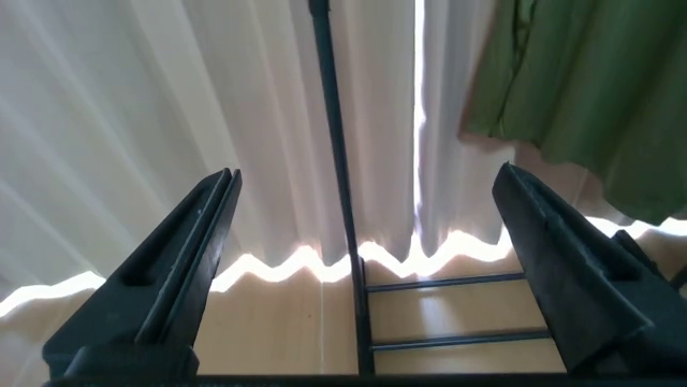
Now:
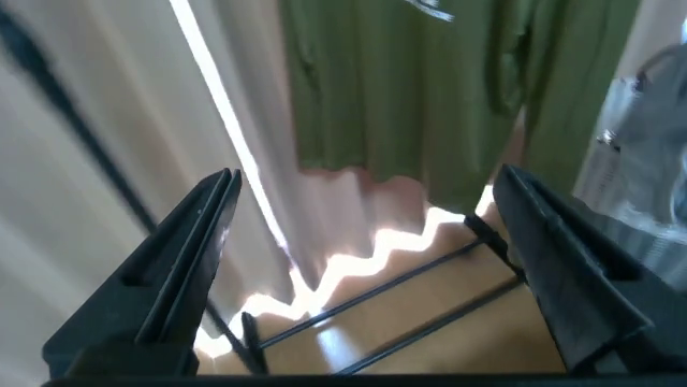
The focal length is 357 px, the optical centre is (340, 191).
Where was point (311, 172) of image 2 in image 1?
[470, 139]
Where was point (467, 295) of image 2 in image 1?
hidden
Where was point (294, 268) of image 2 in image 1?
[417, 229]
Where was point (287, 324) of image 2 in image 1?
[393, 278]
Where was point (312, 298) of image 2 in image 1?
[424, 263]
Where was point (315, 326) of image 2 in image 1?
[421, 289]
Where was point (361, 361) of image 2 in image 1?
[460, 337]
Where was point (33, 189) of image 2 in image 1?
[246, 91]
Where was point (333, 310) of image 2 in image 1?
[441, 281]
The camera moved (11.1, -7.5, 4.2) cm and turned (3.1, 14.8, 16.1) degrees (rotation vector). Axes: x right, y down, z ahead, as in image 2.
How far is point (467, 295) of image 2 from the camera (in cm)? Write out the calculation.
Match in image 1: hidden, so can't triangulate
Depth ≈ 94.9 cm
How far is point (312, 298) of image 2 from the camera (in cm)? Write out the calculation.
Match in image 1: (424, 263)
Lens distortion: small
Corrected for the turn = (424, 263) rotated by (-3.1, -14.8, -16.1) degrees = (351, 268)
Shift in x = 351 - 312 = 39 px
Pixels from centre = 351 - 340 = 11 px
Depth = (focal length * move right - pixels from centre * move ahead) / shift = (357 * 11.1 - 11 * 4.2) / 39 = (3962.7 - 46.2) / 39 = 3916.5 / 39 = 100.4 cm
